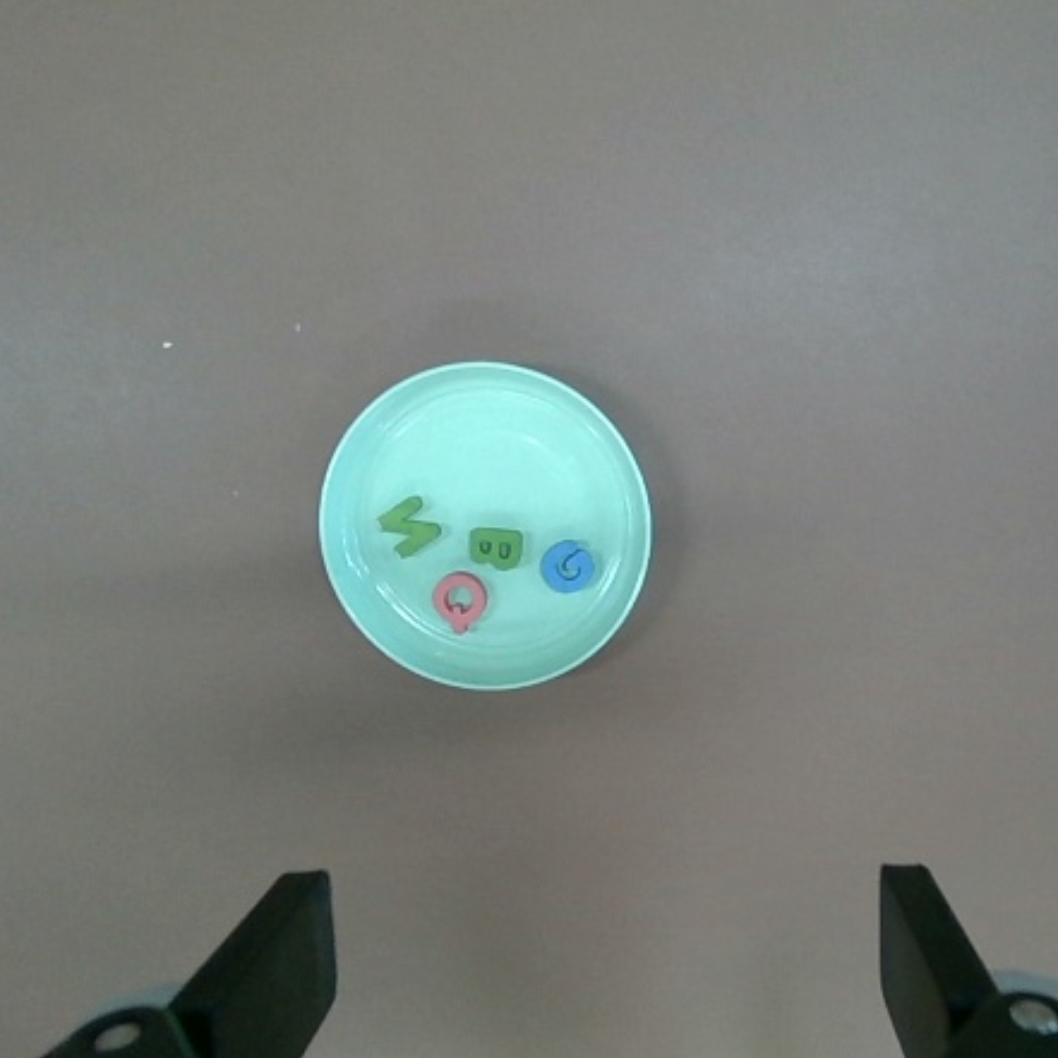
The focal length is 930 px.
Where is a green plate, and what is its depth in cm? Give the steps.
Location: (483, 493)
Opposite edges: (320, 526), (648, 526)
Size in the image = 648 - 320 = 328 px
Actual size ≈ 19.7 cm
Distance from the camera = focal length * actual size / size in the image = 930 * 19.7 / 328 = 55.9 cm
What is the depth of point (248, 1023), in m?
0.12
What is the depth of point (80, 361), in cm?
56.2
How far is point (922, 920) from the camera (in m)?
0.13
